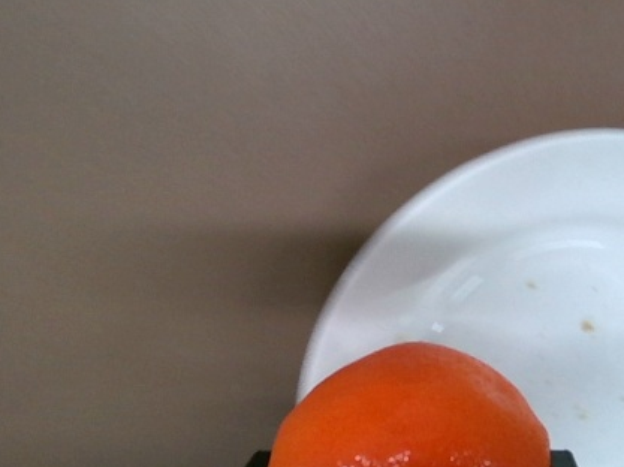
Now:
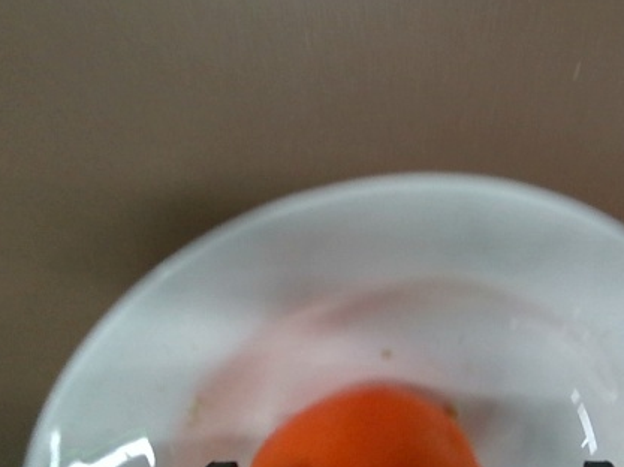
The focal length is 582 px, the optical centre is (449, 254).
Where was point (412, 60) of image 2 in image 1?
[525, 51]
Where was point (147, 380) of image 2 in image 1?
[369, 323]
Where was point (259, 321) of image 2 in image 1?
[443, 267]
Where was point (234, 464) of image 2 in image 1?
on the gripper
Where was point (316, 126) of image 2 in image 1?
[460, 113]
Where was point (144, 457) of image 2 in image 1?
hidden
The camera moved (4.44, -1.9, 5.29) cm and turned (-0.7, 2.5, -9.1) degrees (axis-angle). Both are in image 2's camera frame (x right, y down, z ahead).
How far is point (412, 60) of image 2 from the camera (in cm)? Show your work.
In image 1: (525, 51)
Lens distortion: small
Corrected for the turn = (525, 51) rotated by (0.7, -2.5, 9.1) degrees = (531, 57)
Disparity in x = 531 - 412 = 119 px
Pixels from centre = 531 - 449 = 82 px
Depth = (focal length × move right - pixels from centre × move ahead) / disparity = (582 × 4.44 - 82 × 5.29) / 119 = (2584.08 - 433.78) / 119 = 2150.3 / 119 = 18.1 cm
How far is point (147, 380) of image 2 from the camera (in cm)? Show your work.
In image 1: (369, 323)
Lens distortion: small
Corrected for the turn = (369, 323) rotated by (0.7, -2.5, 9.1) degrees = (334, 301)
Disparity in x = 334 - 147 = 187 px
Pixels from centre = 334 - 449 = -115 px
Depth = (focal length × move right - pixels from centre × move ahead) / disparity = (582 × 4.44 - (-115) × 5.29) / 187 = (2584.08 - (-608.35)) / 187 = 3192.43 / 187 = 17.1 cm
